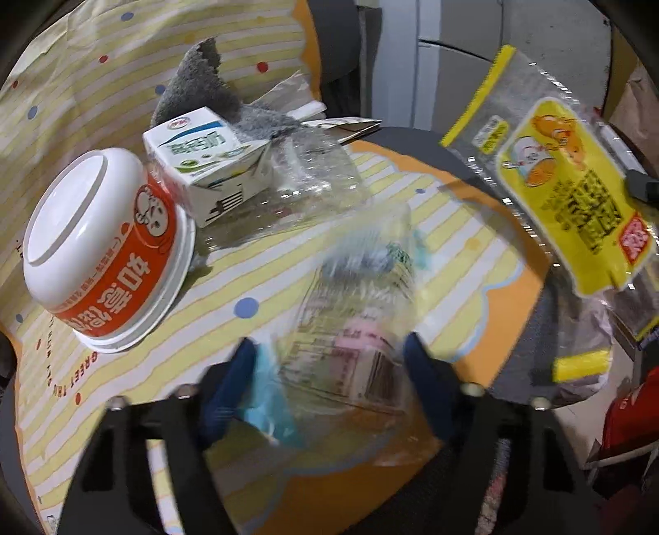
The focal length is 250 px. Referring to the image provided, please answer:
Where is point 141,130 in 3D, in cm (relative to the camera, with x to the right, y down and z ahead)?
(-19.3, -15.3, 17.5)

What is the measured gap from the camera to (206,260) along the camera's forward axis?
17.1cm

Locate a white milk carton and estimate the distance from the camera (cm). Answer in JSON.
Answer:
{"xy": [205, 161], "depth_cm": 14.4}

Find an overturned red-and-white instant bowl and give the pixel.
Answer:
(103, 251)

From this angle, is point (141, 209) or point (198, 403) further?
point (141, 209)

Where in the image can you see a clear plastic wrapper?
(358, 312)

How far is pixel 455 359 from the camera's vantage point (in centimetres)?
11.7

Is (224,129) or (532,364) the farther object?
(224,129)

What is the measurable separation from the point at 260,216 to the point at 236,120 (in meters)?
0.136

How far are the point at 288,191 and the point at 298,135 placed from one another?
86 mm

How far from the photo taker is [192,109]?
18.5 cm

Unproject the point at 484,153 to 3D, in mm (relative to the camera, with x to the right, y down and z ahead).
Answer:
(106, -85, 134)

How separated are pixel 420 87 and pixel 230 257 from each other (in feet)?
1.827

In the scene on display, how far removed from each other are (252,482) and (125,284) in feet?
0.390

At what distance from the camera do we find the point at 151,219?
11.7cm

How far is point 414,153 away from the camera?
0.263 meters

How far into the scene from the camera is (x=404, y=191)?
215mm

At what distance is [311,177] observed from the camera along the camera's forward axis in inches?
7.70

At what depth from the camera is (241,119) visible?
223 mm

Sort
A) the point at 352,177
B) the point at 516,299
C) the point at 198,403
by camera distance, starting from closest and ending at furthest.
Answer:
the point at 198,403
the point at 516,299
the point at 352,177

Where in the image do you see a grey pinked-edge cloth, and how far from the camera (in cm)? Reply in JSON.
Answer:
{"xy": [205, 82], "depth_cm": 16.5}
